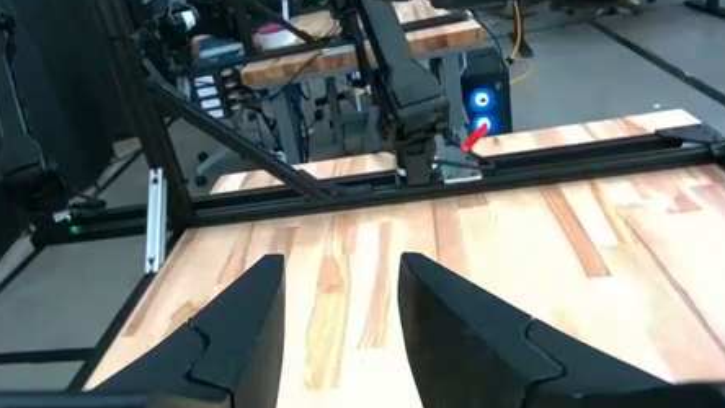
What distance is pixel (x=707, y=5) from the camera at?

461.5 centimetres.

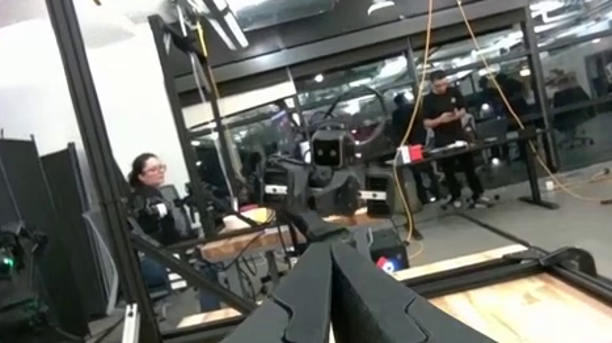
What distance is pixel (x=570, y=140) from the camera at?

492.4 centimetres.

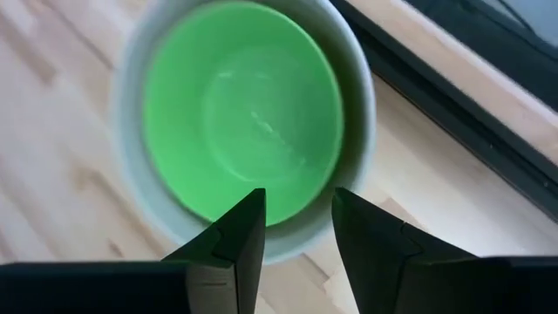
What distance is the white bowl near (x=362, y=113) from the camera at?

12.0 centimetres.

